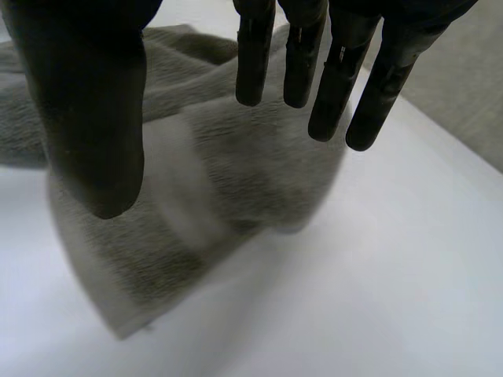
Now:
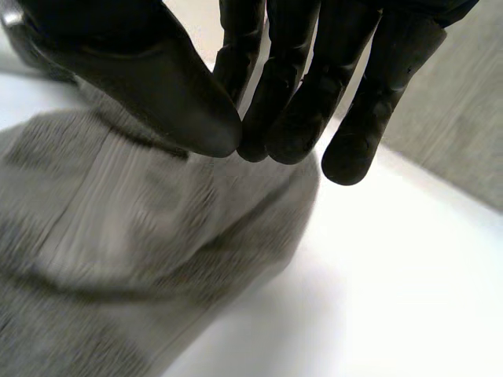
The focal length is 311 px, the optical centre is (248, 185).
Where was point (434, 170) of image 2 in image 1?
[469, 142]
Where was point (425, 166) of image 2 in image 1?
[460, 137]
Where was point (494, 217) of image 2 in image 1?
out of view
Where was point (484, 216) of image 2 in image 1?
out of view
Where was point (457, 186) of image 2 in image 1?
[489, 161]
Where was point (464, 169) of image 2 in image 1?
[501, 145]
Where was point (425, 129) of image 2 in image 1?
[469, 98]
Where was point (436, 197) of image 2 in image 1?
[464, 172]
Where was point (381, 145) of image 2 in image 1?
[419, 111]
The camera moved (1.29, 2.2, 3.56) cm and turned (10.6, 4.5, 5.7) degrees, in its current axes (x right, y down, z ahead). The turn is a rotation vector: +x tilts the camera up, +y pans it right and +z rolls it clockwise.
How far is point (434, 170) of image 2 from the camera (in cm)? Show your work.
In image 1: (469, 142)
Lens distortion: small
Corrected for the turn = (469, 142) rotated by (-10.6, -4.5, -5.7) degrees = (429, 181)
Parallax in y = 181 - 170 = 11 px
Pixels from centre = 181 - 185 = -4 px
Depth = (focal length * move down - pixels from centre * move ahead) / parallax = (311 * 2.2 - (-4) * 3.56) / 11 = (684.2 - (-14.24)) / 11 = 698.44 / 11 = 63.5 cm
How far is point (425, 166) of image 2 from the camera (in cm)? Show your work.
In image 1: (460, 137)
Lens distortion: small
Corrected for the turn = (460, 137) rotated by (-10.6, -4.5, -5.7) degrees = (420, 177)
Parallax in y = 177 - 166 = 11 px
Pixels from centre = 177 - 185 = -8 px
Depth = (focal length * move down - pixels from centre * move ahead) / parallax = (311 * 2.2 - (-8) * 3.56) / 11 = (684.2 - (-28.48)) / 11 = 712.68 / 11 = 64.8 cm
